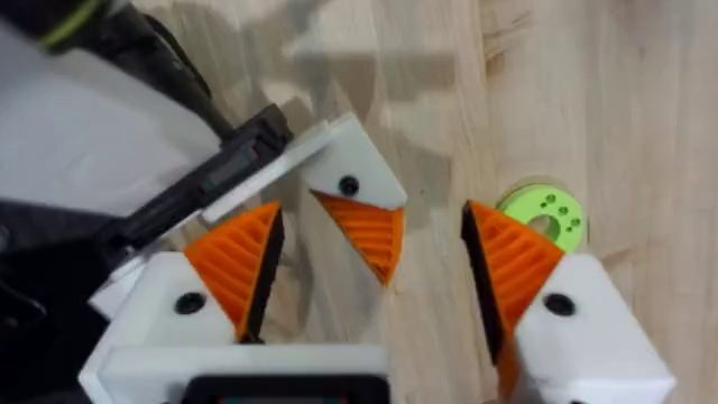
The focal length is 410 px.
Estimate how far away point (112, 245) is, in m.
0.196
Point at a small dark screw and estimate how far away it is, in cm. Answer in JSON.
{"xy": [191, 302], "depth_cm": 14.3}
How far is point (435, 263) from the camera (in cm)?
42.5
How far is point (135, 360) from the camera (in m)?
0.116
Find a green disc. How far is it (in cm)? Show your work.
Location: (536, 201)
Edge pixels: (516, 191), (582, 232)
Size in pixels = sqrt((582 - 516)^2 + (232 - 191)^2) = 78 px
Actual size: about 7.9 cm
Distance = focal length * actual size / size in pixels = 410 * 7.9 / 78 = 41.5 cm
